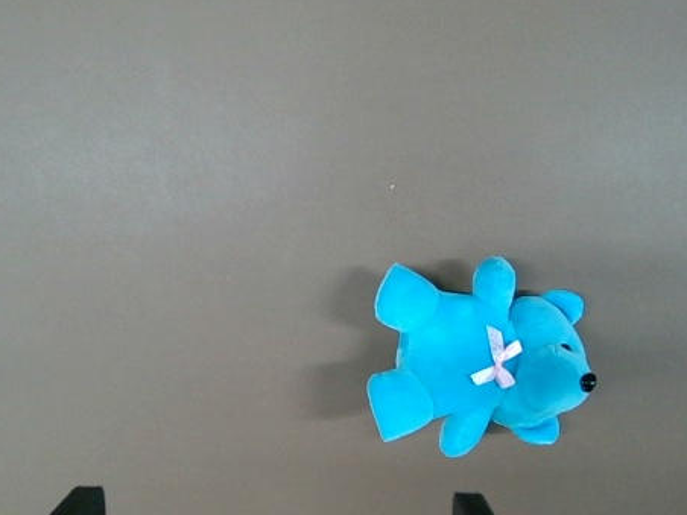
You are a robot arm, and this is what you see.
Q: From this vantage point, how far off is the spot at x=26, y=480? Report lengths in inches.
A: 21.9
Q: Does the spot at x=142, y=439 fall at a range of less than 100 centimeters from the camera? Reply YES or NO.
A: YES
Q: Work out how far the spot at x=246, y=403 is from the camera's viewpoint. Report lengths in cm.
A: 55.1
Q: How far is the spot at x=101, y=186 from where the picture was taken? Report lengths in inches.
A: 20.8
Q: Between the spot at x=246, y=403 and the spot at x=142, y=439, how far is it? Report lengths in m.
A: 0.111
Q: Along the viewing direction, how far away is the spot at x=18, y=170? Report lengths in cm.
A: 52.7
